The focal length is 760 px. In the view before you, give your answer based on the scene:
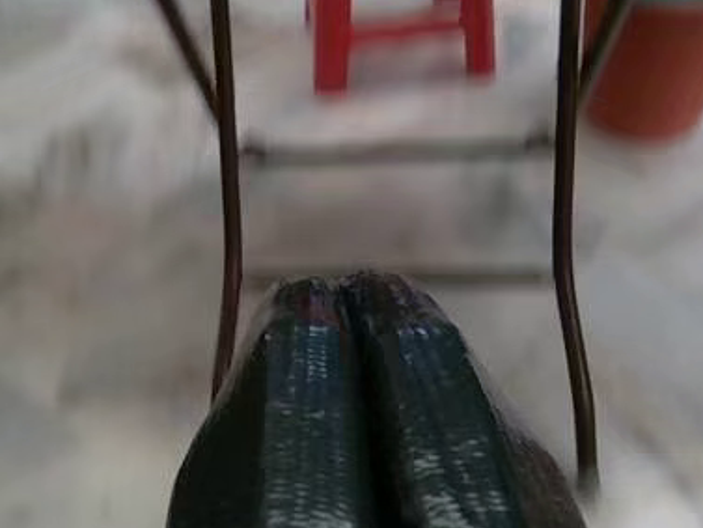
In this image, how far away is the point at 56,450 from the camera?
36.23 inches

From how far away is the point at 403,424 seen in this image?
0.065 m

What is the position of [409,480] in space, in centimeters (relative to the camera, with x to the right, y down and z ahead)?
(0.4, 1.7, 6.1)

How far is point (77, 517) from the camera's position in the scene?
34.04 inches

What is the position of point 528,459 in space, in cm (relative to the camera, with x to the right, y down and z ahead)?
(1.5, 1.6, 6.6)

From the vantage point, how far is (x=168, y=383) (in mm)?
975

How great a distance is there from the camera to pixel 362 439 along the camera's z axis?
2.55 inches

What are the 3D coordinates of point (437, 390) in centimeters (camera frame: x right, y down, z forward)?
(0.7, 1.1, 6.7)

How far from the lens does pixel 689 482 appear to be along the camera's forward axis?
0.882 metres

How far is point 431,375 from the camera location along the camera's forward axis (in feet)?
0.226

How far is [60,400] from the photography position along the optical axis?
3.177 feet

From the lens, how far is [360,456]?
6.3cm
